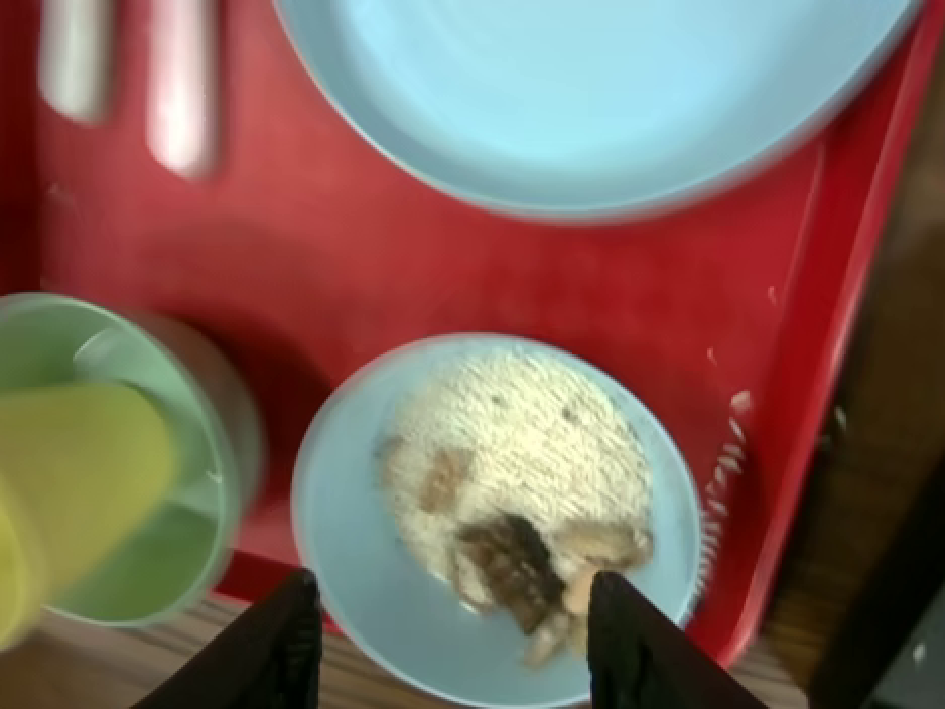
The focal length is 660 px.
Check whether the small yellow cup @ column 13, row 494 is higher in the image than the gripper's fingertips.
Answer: Yes.
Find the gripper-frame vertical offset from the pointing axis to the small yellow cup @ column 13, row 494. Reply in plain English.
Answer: The gripper should go 0.036 m down.
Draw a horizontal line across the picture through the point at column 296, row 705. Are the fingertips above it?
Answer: Yes.
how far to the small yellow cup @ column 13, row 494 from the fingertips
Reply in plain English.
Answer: The gap is 0.146 m.
